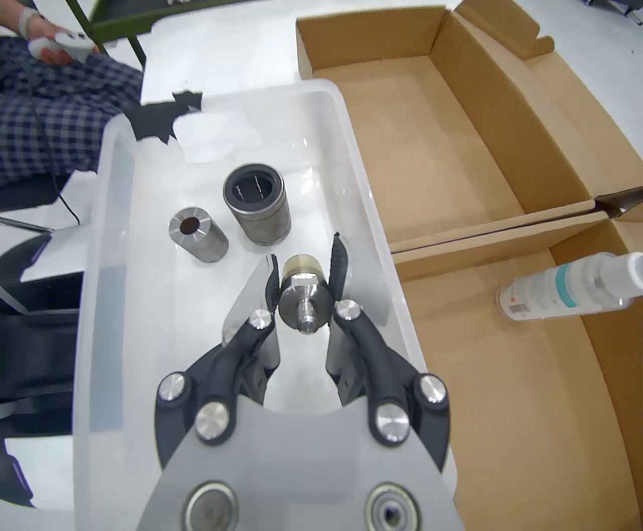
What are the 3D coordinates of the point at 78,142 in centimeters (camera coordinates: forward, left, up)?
(42.0, 43.4, 21.4)

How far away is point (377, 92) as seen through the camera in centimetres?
32.3

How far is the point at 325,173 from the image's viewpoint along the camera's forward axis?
0.892ft

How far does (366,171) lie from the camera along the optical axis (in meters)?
0.282

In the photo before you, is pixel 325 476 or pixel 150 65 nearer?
pixel 325 476

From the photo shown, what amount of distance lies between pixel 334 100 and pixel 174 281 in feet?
0.748

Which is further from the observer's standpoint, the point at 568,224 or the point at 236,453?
the point at 568,224

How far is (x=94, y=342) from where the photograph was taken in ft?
0.457

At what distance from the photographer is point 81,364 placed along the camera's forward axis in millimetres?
131

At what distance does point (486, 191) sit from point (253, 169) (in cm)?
26.2

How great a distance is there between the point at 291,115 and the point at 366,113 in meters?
0.145

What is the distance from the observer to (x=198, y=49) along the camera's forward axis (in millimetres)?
370

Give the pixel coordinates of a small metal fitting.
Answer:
(303, 298)

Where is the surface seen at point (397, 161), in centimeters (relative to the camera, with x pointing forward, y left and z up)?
(28.6, -10.3, 11.5)

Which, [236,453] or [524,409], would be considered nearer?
[236,453]

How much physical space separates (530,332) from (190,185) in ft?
1.281

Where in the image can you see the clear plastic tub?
(351, 150)

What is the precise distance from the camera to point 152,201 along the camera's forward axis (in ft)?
0.872

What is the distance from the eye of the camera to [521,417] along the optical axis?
0.642ft

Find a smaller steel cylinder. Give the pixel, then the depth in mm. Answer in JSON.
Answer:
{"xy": [197, 236], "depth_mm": 207}

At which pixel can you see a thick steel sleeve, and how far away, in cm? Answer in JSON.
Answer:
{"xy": [258, 207], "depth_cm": 19.1}
